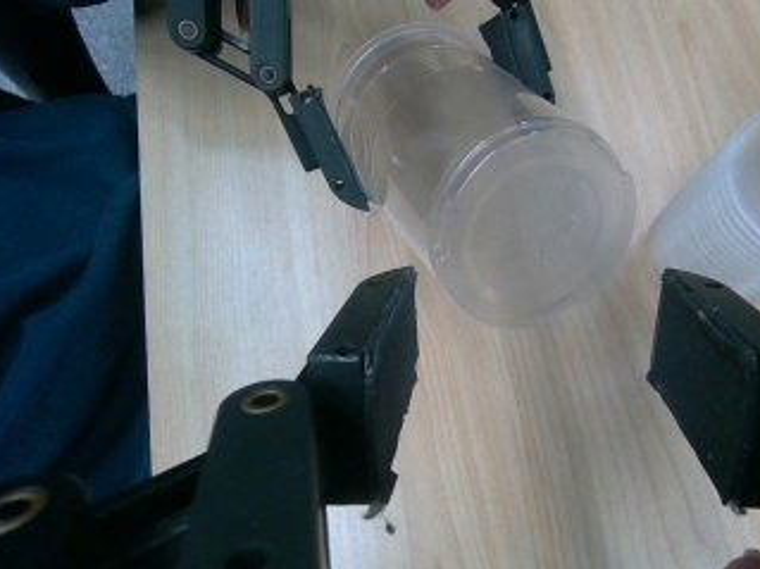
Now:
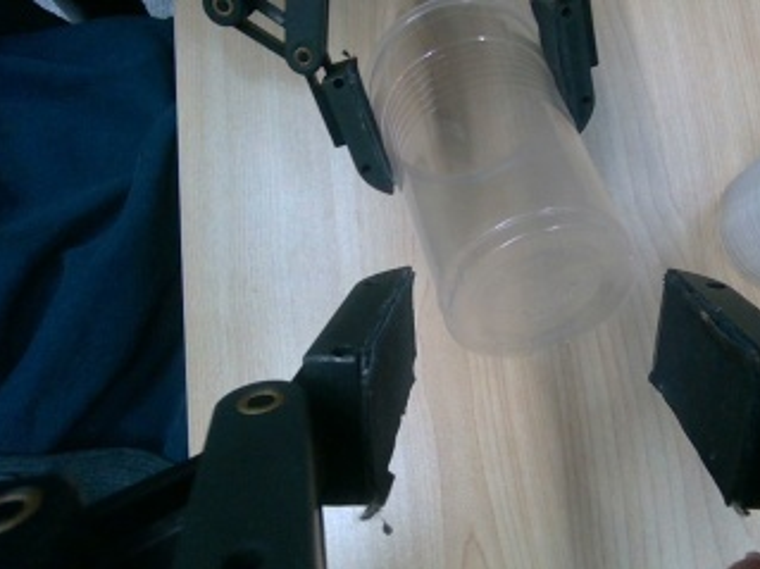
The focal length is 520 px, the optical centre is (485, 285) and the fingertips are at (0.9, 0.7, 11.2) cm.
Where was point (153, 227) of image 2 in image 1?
[116, 289]
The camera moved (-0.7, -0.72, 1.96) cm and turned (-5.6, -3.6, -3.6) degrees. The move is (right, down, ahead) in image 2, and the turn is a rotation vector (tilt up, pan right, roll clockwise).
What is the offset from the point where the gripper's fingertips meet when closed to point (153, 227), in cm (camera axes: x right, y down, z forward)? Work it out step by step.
In image 1: (116, 289)
Lens distortion: small
Corrected for the turn = (116, 289) rotated by (5.6, 3.6, 3.6) degrees = (163, 218)
Disparity in x = 163 - 153 = 10 px
Pixels from centre = 163 - 485 = -322 px
Depth = (focal length * move right - pixels from centre * move ahead) / disparity = (520 * (-0.7) - (-322) * 1.96) / 10 = (-364 - (-631.12)) / 10 = 267.12 / 10 = 26.7 cm
Right of the camera ~ -17.2 cm
Down from the camera ~ -3.0 cm
From the fingertips = (right, down, depth) - fingertips = (-17.2, -3.0, 26.7) - (0.9, 0.7, 11.2) = (-18.1, -3.7, 15.5) cm
Would closing now pinch that exact spot? no
